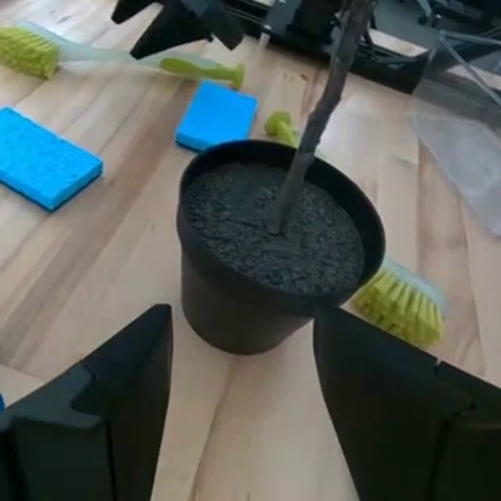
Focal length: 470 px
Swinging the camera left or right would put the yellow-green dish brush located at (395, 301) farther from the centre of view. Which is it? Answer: Left
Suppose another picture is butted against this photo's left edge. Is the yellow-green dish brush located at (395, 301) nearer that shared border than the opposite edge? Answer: No
